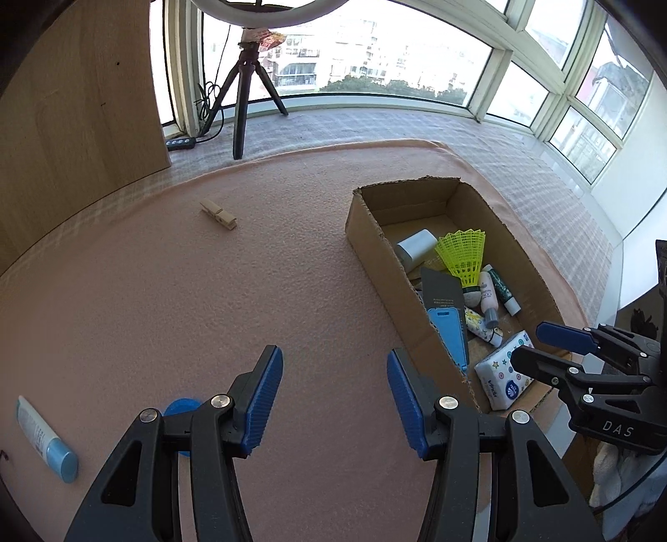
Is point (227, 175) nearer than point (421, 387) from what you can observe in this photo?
No

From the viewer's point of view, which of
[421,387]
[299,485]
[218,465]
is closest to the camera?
[218,465]

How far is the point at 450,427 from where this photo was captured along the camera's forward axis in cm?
6.5

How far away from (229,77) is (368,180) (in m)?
0.292

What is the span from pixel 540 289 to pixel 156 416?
12.88 inches

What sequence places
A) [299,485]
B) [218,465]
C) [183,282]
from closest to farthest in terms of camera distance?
[218,465], [299,485], [183,282]

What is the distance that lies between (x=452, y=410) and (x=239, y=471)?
181 mm

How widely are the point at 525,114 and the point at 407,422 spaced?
59.45 inches

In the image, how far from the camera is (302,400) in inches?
7.75

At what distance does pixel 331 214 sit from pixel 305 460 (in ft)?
0.860

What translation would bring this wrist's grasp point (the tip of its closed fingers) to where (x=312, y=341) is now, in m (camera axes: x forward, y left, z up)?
(0.094, 0.020, -0.015)

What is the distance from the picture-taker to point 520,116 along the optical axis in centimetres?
82.9

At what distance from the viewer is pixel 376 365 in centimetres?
22.1

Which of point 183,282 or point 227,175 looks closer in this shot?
point 183,282

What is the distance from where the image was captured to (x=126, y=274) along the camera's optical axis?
223 mm

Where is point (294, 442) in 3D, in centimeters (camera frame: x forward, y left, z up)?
(17.8, 3.2, -12.6)

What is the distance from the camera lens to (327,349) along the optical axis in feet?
0.730

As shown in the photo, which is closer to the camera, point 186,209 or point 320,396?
point 320,396

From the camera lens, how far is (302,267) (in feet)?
0.857

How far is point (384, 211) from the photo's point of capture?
28.1cm

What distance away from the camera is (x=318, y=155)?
14.56 inches

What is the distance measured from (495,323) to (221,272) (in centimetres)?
28.3

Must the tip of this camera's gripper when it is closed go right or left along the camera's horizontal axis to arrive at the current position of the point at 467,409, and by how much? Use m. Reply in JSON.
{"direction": "right", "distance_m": 0.044}

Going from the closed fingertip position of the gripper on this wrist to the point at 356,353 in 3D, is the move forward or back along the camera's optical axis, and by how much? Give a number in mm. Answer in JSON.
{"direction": "forward", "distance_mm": 94}

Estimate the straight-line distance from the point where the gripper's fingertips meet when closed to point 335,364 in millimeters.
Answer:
92

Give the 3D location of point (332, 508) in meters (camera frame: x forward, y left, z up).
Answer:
(0.152, 0.002, -0.181)

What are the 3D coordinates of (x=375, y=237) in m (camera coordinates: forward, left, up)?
(0.220, -0.035, 0.041)
